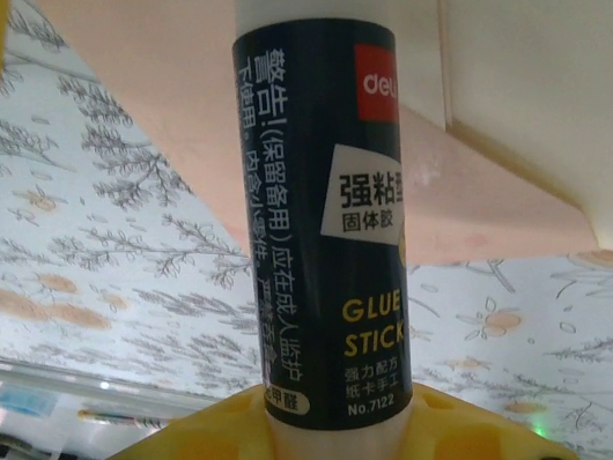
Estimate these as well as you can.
Is the point at (525, 86) nearer than 4 cm to the camera or not?
No
From the camera, how far is the point at (585, 50)? Use cm. Just the number.
8.4
Report the depth value at the point at (447, 79). Use cm. Just the number.
9.3
Report the depth value at the point at (373, 250). Use cm. Just the number.
6.5
Give me the direct distance from the point at (198, 176) to the point at (429, 402). Use cm. Just the number.
8.9
Which of these is closer to the viewer: the point at (198, 176) or the point at (429, 402)?
point at (429, 402)
How much distance lies between the point at (373, 250) and the point at (447, 79), point to point? Use cm. Just the number.
4.9
